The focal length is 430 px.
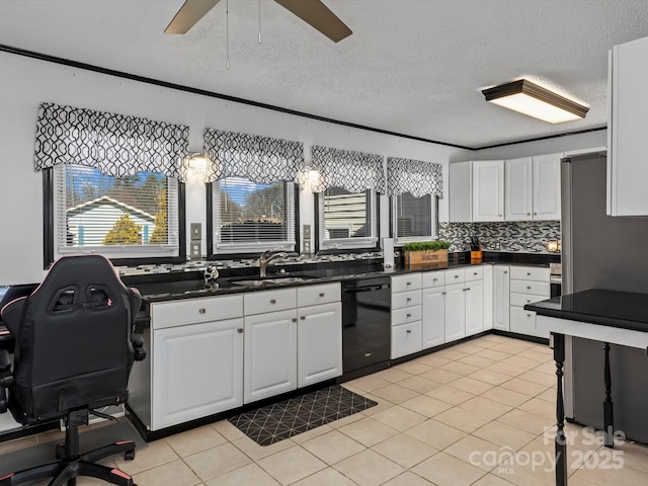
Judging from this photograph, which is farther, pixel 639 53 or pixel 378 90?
pixel 378 90

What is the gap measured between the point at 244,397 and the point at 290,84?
95.2 inches

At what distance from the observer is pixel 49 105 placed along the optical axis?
2840mm

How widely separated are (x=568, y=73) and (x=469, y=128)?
1.72m

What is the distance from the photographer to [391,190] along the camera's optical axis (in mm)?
5066

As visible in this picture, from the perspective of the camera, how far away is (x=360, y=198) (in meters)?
4.83

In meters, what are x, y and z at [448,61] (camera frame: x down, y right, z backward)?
(-1.28, 0.87, -3.01)

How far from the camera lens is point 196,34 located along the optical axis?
256 centimetres

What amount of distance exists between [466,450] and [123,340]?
6.79ft

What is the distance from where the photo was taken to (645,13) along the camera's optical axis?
7.63 ft

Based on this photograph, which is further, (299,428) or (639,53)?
(299,428)

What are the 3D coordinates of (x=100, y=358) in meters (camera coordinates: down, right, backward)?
(0.57, -1.11, -2.12)

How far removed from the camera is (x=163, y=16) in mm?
2355

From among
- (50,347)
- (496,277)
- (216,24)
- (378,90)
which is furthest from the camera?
(496,277)

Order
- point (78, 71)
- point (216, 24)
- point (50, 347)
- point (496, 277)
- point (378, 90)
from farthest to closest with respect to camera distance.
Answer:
point (496, 277) > point (378, 90) > point (78, 71) > point (216, 24) > point (50, 347)

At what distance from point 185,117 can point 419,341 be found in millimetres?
3060

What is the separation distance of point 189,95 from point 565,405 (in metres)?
3.64

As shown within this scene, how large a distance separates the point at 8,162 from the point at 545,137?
18.3 feet

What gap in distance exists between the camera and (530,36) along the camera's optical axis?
2625mm

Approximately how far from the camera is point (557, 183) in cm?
507

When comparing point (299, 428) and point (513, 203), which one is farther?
point (513, 203)

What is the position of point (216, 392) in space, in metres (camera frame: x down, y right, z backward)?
(1.02, -0.73, -2.92)

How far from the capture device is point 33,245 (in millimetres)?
2816
